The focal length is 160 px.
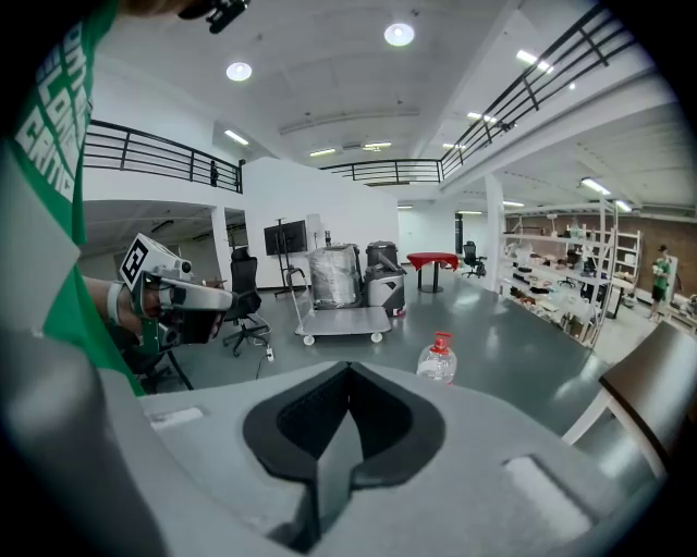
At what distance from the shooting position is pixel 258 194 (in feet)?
12.28

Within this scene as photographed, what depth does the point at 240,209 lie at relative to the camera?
3.75 m

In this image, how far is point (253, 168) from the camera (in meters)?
3.58

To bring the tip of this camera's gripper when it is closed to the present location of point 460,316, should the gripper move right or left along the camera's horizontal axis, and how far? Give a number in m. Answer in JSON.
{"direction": "right", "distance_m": 1.604}

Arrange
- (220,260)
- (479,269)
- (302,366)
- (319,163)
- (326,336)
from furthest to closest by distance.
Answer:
(319,163), (479,269), (220,260), (326,336), (302,366)

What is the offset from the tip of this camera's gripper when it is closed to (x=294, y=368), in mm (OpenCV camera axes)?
(-544, 805, 1380)

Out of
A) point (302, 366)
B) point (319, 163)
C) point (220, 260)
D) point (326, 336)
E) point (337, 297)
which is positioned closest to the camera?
point (302, 366)

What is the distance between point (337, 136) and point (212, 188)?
5.88 metres

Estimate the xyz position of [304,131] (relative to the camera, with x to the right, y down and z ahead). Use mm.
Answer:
(-1876, -6182, 5242)

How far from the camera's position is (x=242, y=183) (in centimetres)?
372.9

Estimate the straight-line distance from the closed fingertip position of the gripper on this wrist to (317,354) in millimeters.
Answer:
1789

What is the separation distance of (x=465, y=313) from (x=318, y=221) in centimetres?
322.3

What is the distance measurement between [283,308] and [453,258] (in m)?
3.42

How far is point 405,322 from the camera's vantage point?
7.146 ft

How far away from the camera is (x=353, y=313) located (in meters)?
2.17

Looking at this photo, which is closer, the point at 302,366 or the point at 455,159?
the point at 302,366

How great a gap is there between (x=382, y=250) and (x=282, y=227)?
234.5 centimetres

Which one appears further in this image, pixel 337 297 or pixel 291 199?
pixel 291 199

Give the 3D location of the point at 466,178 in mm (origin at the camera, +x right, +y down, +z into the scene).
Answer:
(2739, -2429, 3045)

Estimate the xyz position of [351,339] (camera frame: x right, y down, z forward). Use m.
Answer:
(0.011, 0.695, 1.913)

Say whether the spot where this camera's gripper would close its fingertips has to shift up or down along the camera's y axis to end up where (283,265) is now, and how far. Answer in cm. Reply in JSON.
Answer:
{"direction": "up", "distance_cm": 45.0}

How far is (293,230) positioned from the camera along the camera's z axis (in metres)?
3.52

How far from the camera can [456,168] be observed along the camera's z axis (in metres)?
3.94

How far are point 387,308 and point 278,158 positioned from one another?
7.21 metres

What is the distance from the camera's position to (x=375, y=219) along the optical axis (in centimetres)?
356.7

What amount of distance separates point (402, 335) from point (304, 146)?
8733 millimetres

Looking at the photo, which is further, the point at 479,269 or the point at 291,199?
the point at 479,269
